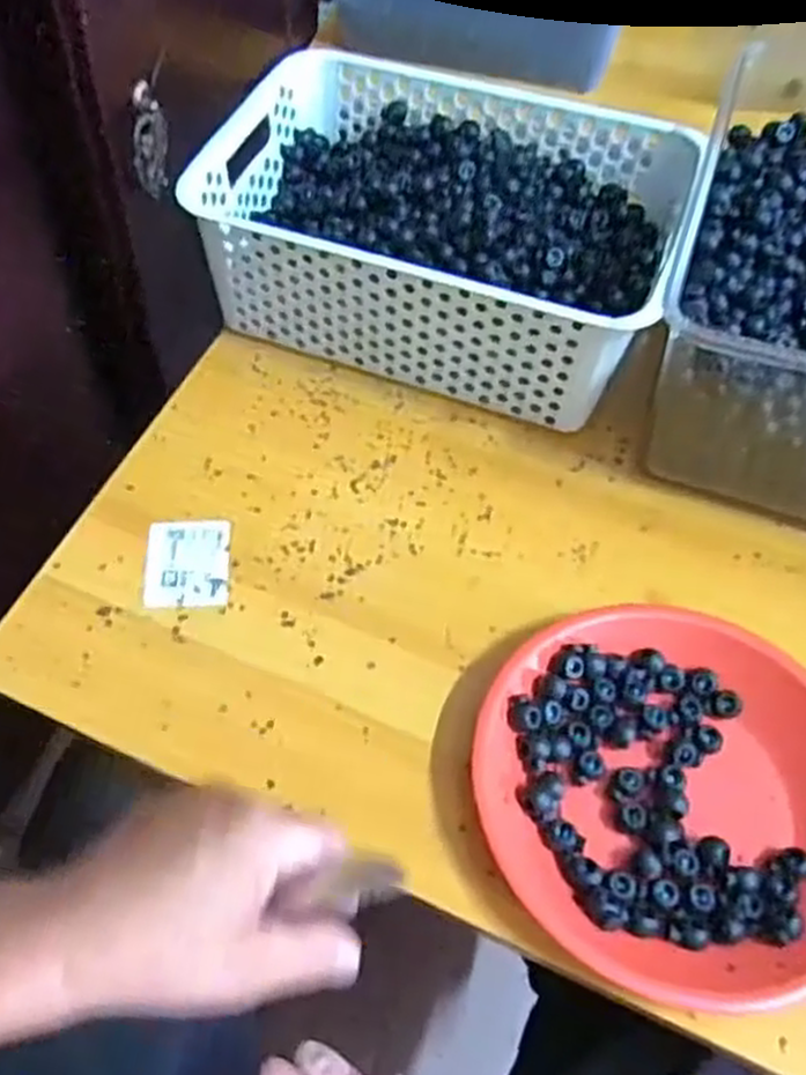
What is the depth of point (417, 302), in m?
0.570
